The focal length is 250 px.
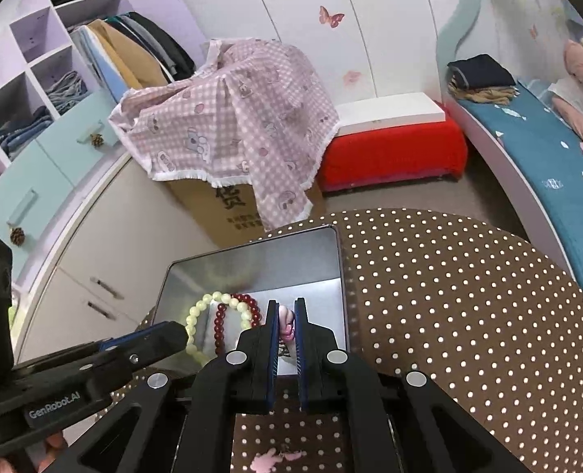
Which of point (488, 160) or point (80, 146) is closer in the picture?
point (80, 146)

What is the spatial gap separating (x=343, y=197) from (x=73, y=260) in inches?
48.02

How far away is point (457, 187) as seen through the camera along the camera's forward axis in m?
1.08

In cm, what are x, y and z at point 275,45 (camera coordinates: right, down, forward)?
(-6.1, -80.4, 83.0)

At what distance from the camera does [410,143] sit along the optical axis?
99.3 cm

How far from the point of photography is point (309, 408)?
6.3 centimetres

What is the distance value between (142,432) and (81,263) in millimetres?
732

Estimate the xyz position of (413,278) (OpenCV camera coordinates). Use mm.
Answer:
(100, 33, 186)

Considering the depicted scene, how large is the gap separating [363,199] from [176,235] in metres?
0.90

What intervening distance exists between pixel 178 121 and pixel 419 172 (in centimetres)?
106.2

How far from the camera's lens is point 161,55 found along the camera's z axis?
824mm

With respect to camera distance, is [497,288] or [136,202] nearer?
[497,288]

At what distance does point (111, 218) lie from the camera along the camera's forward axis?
2.107 feet

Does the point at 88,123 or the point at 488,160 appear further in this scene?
the point at 488,160

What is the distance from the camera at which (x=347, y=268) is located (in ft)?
0.71

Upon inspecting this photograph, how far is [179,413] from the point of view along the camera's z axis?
59 mm

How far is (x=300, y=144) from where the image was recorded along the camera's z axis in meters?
0.84

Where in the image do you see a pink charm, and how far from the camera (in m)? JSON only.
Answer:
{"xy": [286, 324], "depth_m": 0.138}
